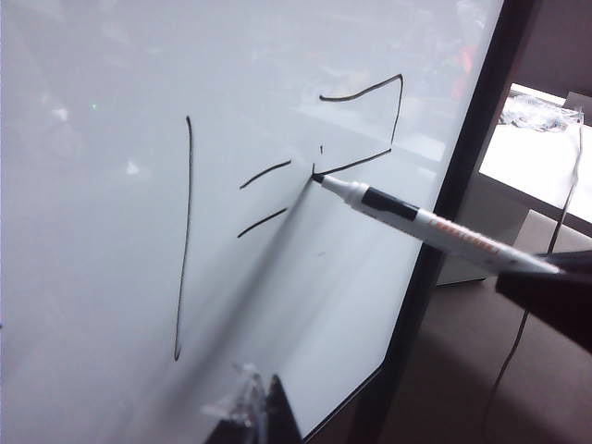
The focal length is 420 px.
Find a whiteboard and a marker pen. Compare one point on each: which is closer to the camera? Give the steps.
Whiteboard: pixel (297, 298), depth ≈ 28.3 cm
Marker pen: pixel (440, 233), depth ≈ 20.9 cm
Comparison: 20.9 < 28.3
Closer to the camera: marker pen
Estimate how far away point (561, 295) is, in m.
0.19
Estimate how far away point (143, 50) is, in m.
0.13
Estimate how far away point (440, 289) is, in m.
1.71
